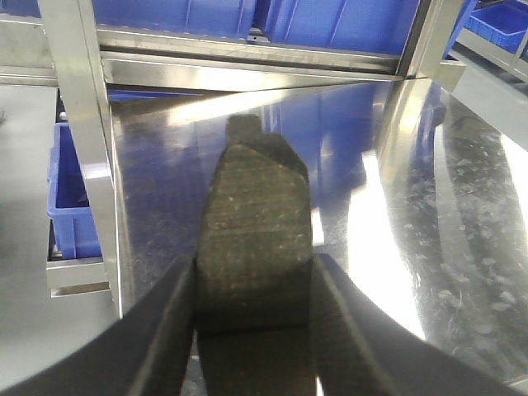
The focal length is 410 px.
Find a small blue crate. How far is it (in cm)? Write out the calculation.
Pixel: (70, 183)
Endpoints: (52, 147), (81, 258)
Size in the image = √((81 - 52)² + (258 - 147)²) = 115 px
True size ≈ 29.6 cm
Distance = focal length · true size / size in the image = 410 · 29.6 / 115 = 105.5 cm
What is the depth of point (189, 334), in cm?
10.4
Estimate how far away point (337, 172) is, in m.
0.550
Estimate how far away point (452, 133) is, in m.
0.658
